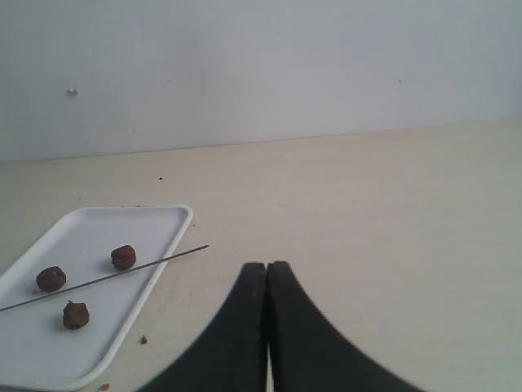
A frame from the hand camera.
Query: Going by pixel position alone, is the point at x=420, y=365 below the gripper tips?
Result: yes
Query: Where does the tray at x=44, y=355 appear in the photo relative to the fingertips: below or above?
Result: below
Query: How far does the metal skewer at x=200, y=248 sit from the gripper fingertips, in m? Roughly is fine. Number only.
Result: 0.36
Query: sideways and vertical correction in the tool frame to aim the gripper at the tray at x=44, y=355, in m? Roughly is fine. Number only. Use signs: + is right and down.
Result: -0.19, 0.20
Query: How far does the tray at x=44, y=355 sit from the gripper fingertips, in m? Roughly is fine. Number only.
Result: 0.33
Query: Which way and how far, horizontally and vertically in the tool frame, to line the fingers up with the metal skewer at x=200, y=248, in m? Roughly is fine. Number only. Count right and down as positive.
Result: -0.07, 0.16
